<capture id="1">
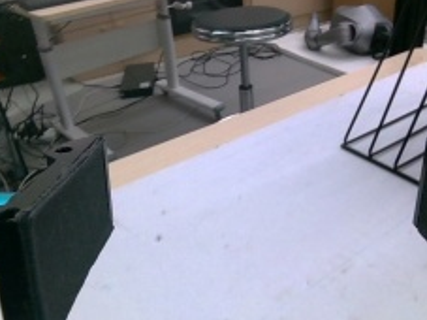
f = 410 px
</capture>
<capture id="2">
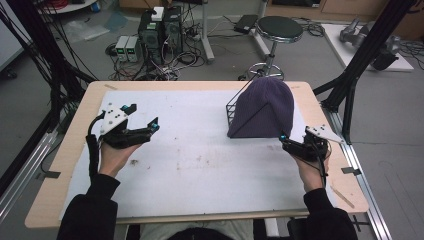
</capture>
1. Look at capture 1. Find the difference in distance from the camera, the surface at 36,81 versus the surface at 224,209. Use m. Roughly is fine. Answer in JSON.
{"answer_m": 2.3}
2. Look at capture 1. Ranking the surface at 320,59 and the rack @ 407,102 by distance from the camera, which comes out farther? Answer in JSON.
{"answer": "surface at 320,59"}
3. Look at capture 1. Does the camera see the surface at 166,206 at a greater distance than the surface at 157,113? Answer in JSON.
{"answer": false}
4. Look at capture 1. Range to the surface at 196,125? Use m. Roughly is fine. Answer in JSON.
{"answer_m": 1.9}
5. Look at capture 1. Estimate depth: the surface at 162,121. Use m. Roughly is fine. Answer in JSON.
{"answer_m": 2.0}
